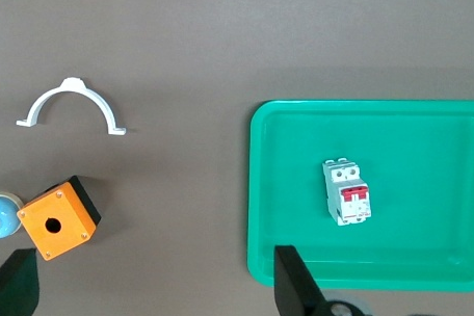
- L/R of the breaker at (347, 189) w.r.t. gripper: right
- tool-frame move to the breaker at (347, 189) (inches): 8.5 right; 3.1 down; 12.5 forward
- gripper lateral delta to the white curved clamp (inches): 5.4 left
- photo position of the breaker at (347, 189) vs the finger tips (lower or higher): higher
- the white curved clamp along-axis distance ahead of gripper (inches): 15.6
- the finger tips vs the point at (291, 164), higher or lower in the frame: lower
